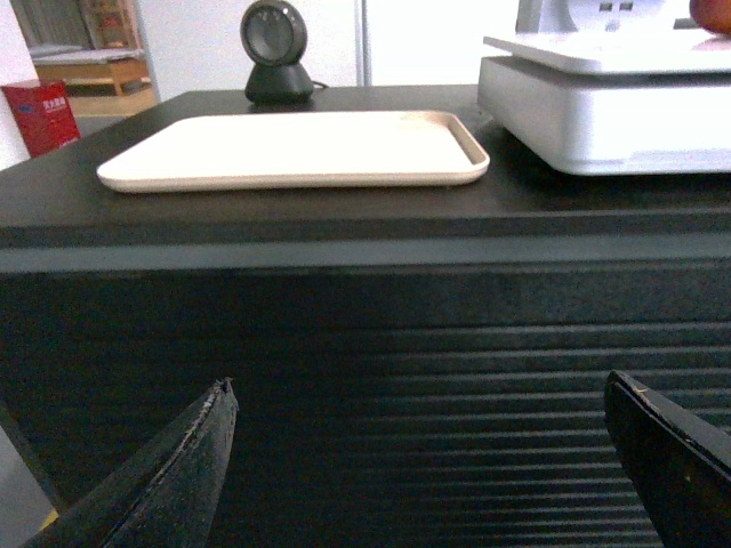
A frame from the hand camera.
Which way must you shift to be aligned with the white scale @ <631, 102>: left or right?
Answer:
right
From the tips of the fingers, how far forward along the approach axis is the white scale @ <631, 102>, in millimetres?
Answer:
223
Wrist camera view: which way, up or down, to aim the gripper at the white scale @ <631, 102>?
Answer:
up
